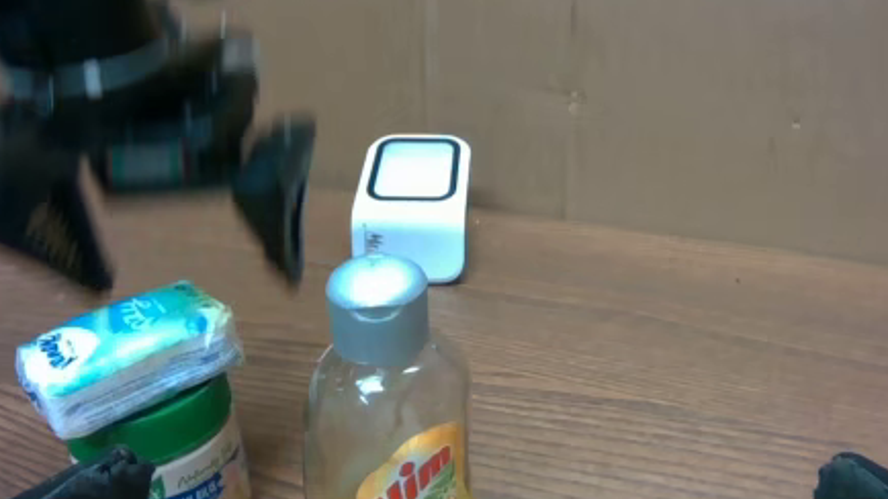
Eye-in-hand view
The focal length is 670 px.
Which side of the jar is its far side from the gripper, left or right, as the camera sees it? -> left
If the goal is to get the jar nearer the photo's vertical midline, should I tap its left or right side? -> left
Rotate this image 180 degrees: would the green wipes packet located at (140, 348) then appear lower than the jar? -> yes
